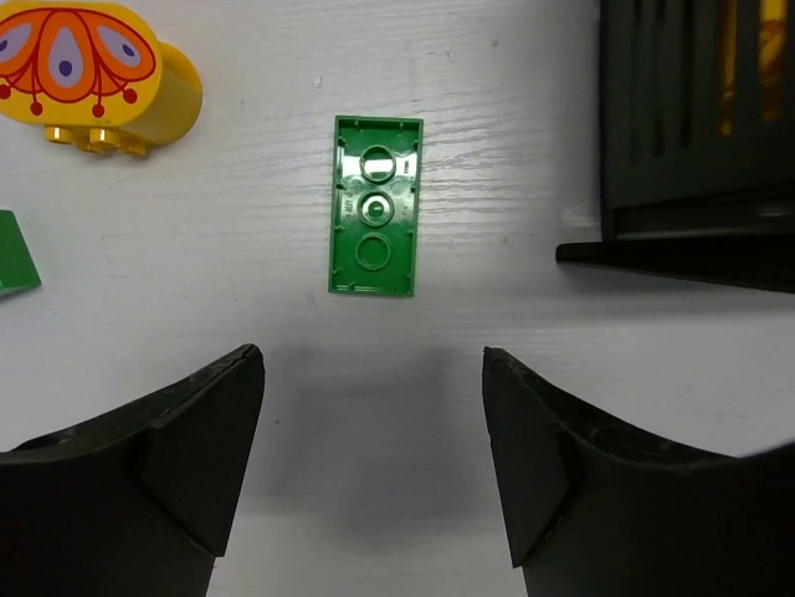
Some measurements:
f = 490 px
Question: What is the separation between the fingertips and the green lego brick located at (377,149) in cm? Roughly is fine. Write numbers in words.
Answer: eight centimetres

